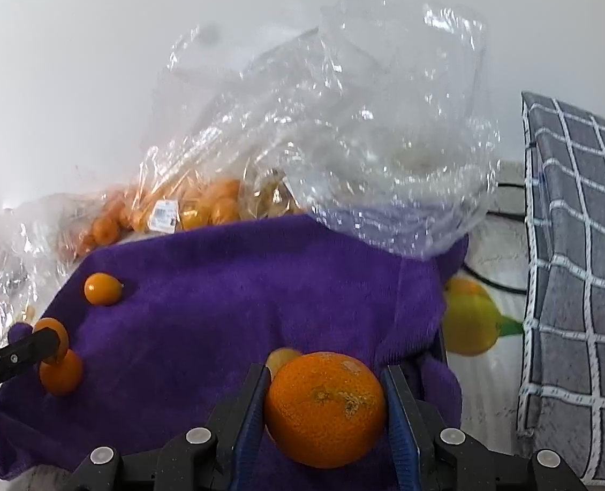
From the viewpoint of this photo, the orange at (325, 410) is 87 millimeters away.
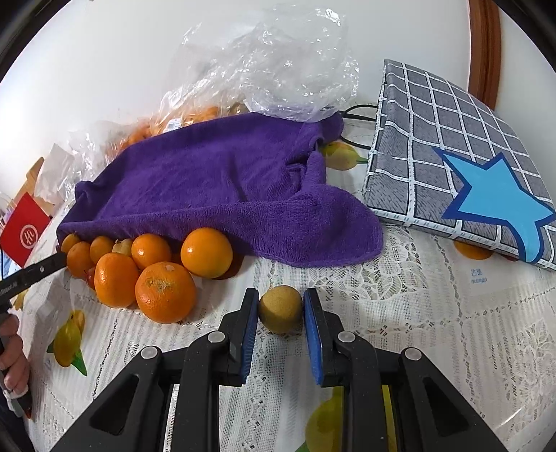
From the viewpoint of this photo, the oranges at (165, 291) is 115 millimeters away.
